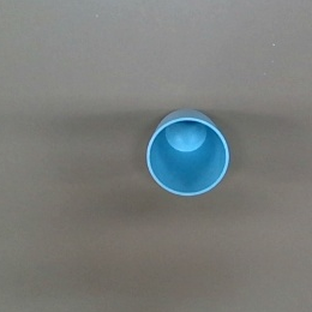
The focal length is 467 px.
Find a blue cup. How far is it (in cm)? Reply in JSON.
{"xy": [187, 155], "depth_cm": 54.6}
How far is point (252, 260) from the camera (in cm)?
61.0
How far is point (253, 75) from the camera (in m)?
0.532
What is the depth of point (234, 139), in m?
0.556
